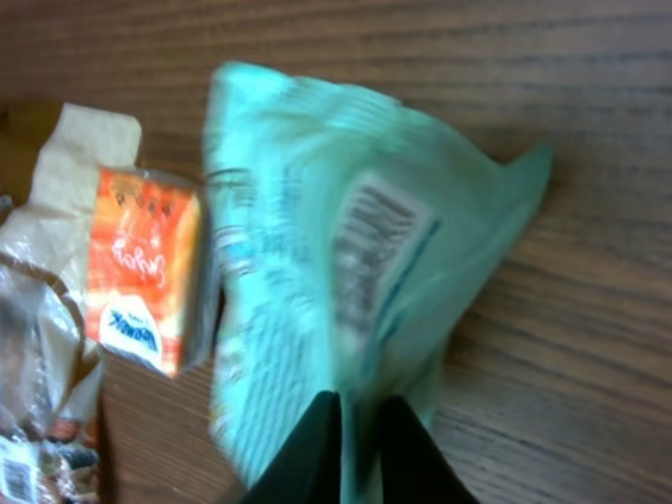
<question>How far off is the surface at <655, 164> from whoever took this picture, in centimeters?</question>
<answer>The surface at <655, 164> sits about 12.6 cm away.</answer>
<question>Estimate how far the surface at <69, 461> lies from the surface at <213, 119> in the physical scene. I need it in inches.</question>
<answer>It comes to 7.2 in.</answer>
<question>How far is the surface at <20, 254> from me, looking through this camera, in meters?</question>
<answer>Roughly 0.208 m from the viewpoint.</answer>
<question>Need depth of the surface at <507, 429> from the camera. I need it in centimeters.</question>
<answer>Somewhere near 15.7 cm.</answer>
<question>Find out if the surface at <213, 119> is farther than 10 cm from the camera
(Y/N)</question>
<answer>Y.</answer>
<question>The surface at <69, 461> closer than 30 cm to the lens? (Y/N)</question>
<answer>Y.</answer>
